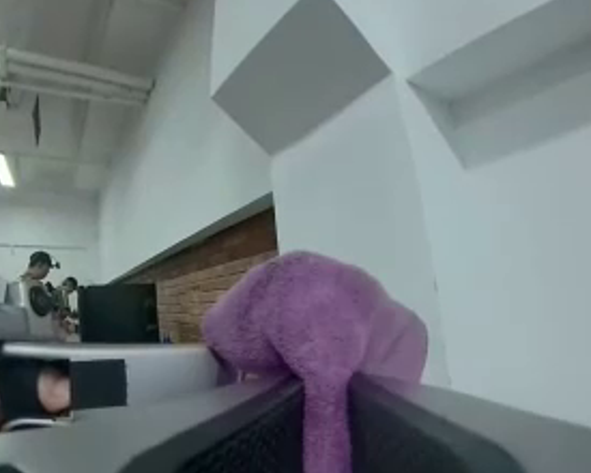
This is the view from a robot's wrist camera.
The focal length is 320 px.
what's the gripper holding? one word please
cloth

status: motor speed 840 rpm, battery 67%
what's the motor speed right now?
the motor speed is 840 rpm.

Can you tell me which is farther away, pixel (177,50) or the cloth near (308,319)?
pixel (177,50)

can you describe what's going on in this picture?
a fuzzy purple cloth is bunched up between the dark gripper jaws in the foreground. behind it are white walls with angular shapes and a strip of brick. off to the left, a couple of people are in the background near a dark screen or panel.

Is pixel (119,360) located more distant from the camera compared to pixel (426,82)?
no

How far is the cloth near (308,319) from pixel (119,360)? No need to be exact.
71 millimeters

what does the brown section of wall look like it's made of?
it looks like it's made of brick.

